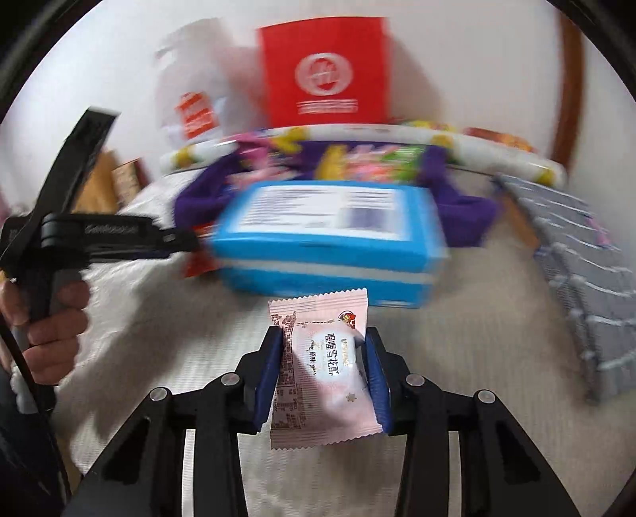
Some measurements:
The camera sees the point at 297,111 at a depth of 38.8 cm.
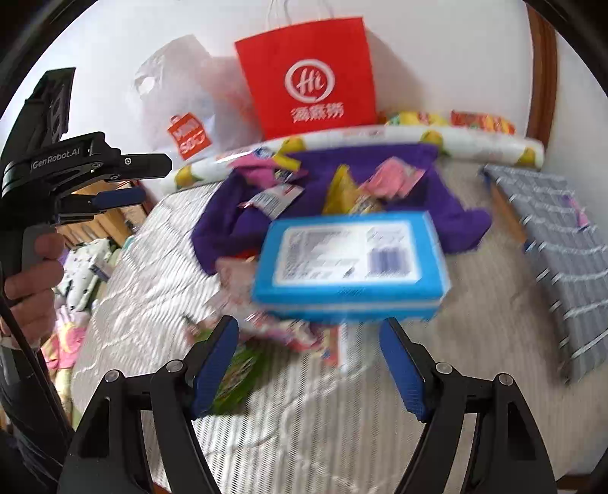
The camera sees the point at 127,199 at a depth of 17.4 cm.
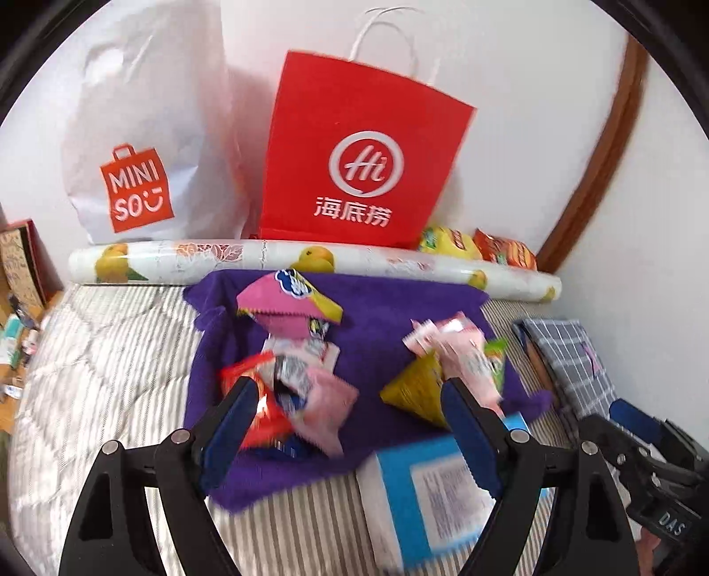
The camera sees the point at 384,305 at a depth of 33.9 cm.
